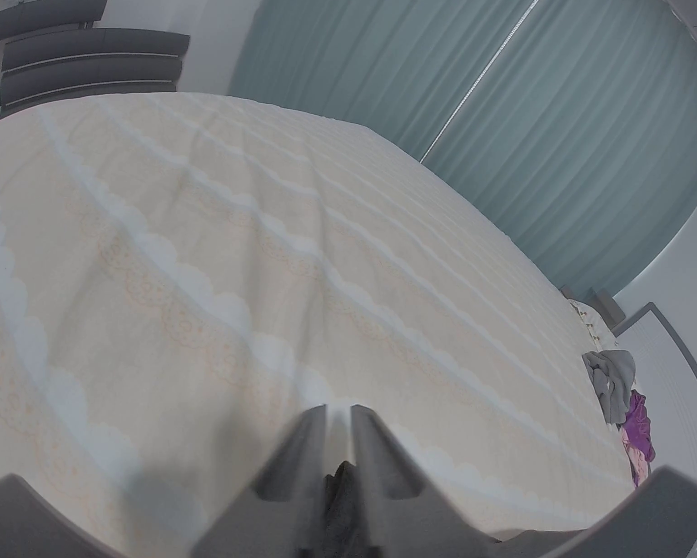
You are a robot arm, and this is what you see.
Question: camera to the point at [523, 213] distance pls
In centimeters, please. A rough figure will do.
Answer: Approx. 120 centimeters.

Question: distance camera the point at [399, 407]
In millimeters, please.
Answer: Approx. 123 millimeters.

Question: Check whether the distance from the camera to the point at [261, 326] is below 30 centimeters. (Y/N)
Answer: Y.

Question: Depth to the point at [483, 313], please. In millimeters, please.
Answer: Approx. 266 millimeters.

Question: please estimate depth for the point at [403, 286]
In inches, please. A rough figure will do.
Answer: Approx. 8 inches.

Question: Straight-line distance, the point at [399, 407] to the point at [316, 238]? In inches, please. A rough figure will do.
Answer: Approx. 5 inches.

